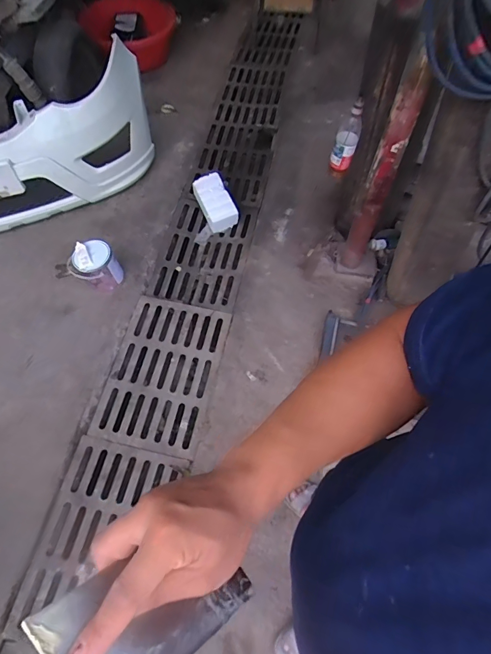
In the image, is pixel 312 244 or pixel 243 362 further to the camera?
pixel 312 244

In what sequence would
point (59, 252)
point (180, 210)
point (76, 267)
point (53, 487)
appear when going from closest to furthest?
point (53, 487), point (76, 267), point (59, 252), point (180, 210)

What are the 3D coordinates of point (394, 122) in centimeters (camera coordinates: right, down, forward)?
(41.3, -56.7, 109.0)

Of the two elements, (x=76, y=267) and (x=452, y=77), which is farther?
(x=76, y=267)

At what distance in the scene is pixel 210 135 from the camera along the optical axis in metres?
2.41

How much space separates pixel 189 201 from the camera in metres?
2.17

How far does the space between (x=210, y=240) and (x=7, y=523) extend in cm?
144.9

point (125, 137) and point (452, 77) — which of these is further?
point (125, 137)

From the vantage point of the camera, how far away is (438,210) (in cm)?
123.6

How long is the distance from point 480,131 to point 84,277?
4.752ft

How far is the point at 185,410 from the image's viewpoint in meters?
1.54

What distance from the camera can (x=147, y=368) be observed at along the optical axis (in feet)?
5.25

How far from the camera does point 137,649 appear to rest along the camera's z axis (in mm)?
242

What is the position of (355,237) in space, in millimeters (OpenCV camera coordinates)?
(435, -355, 1557)

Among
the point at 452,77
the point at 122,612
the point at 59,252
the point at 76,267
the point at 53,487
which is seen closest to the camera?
the point at 122,612

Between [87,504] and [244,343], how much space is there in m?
0.82

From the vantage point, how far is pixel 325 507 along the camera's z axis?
38.9cm

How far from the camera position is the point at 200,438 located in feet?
4.75

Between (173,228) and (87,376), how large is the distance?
33.11 inches

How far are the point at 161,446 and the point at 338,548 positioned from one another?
1246mm

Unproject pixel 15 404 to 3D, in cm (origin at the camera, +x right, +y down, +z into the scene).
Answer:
(-90.6, 30.5, 155.1)

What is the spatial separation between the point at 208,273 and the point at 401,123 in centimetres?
105.0

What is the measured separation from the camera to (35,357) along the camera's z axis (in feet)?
5.38
